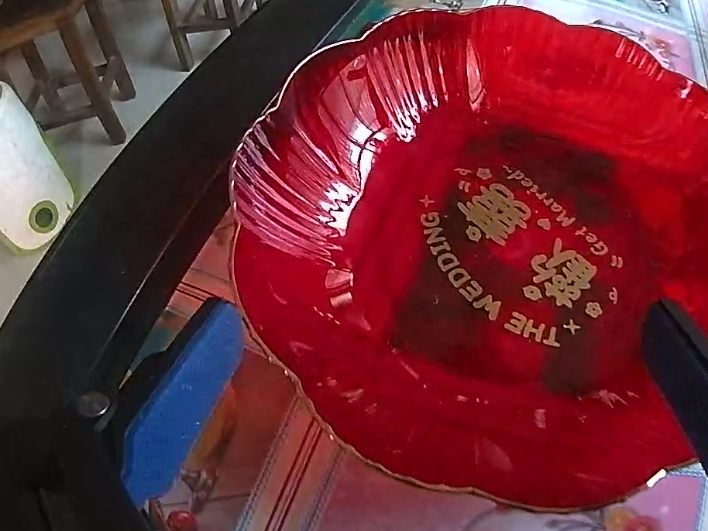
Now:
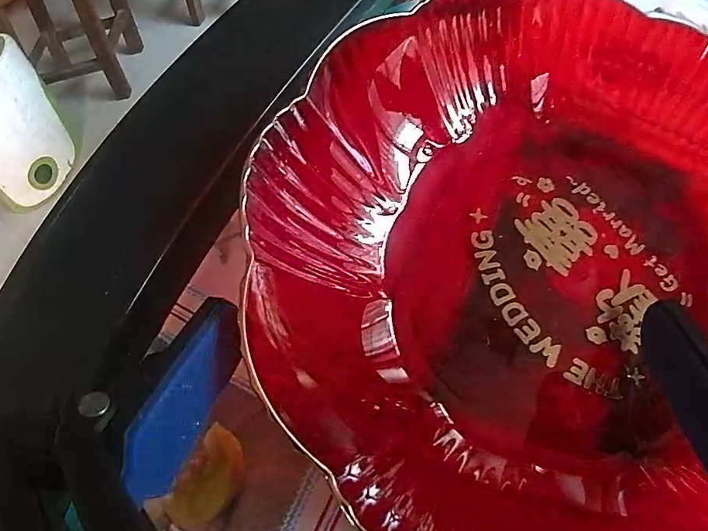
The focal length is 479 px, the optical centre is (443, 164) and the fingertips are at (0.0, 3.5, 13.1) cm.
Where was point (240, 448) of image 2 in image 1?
[234, 392]
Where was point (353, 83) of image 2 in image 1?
[314, 96]
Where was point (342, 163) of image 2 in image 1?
[308, 160]
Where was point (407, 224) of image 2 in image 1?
[364, 208]
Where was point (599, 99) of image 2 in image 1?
[533, 100]
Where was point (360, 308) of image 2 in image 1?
[326, 276]
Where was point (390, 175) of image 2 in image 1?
[348, 169]
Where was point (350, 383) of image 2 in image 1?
[316, 332]
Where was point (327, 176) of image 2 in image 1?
[295, 171]
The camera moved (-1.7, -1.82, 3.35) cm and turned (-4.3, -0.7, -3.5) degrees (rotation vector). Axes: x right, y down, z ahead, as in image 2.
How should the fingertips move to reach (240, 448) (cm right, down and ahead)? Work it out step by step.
In image 1: (234, 392)
Lens distortion: too large to triangulate
Depth: about 11.3 cm
Right of the camera: about -5.9 cm
Down from the camera: about 8.3 cm
From the fingertips = (right, down, depth) - fingertips = (-5.9, 8.3, 11.3) - (0.0, 3.5, 13.1) = (-5.9, 4.8, -1.8) cm
Would the fingertips close on that exact spot? no
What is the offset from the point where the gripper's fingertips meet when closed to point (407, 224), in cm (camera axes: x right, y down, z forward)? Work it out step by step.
In image 1: (364, 208)
Lens distortion: small
With the camera's turn undone = (364, 208) rotated by (4.3, 0.7, 3.5) degrees = (369, 167)
Disparity in y = 167 - 224 = -57 px
Pixels from centre = 167 - 164 = 3 px
Depth = (focal length * move down - pixels from centre * move ahead) / disparity = (479 * (-1.82) - 3 * 3.35) / (-57) = (-871.78 - 10.05) / (-57) = -881.83 / (-57) = 15.5 cm
Right of the camera = (x - centre x) * depth / focal length = (407 - 443) * 15.5 / 479 = -1.2 cm
Down from the camera = (y - centre y) * depth / focal length = (224 - 164) * 15.5 / 479 = 1.9 cm
From the fingertips = (right, down, depth) - fingertips = (-1.2, 1.9, 15.5) - (0.0, 3.5, 13.1) = (-1.2, -1.6, 2.4) cm
Would the fingertips close on that exact spot? no
